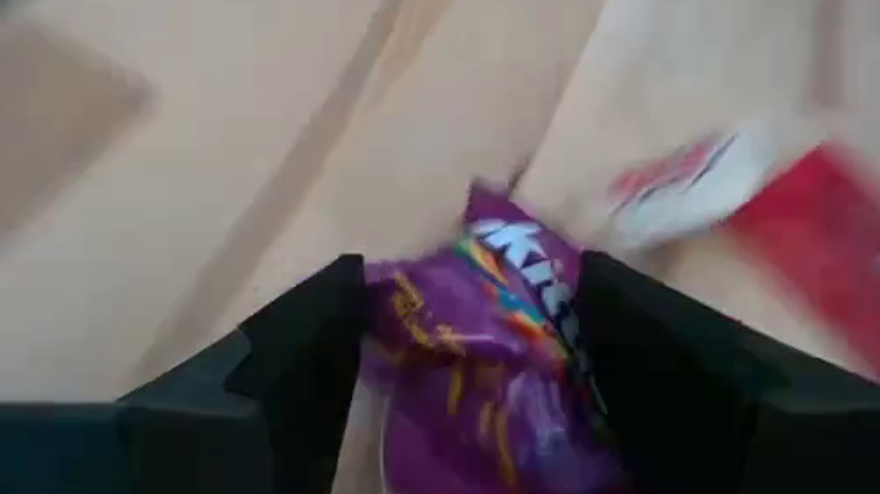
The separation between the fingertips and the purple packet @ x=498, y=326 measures 19 mm.
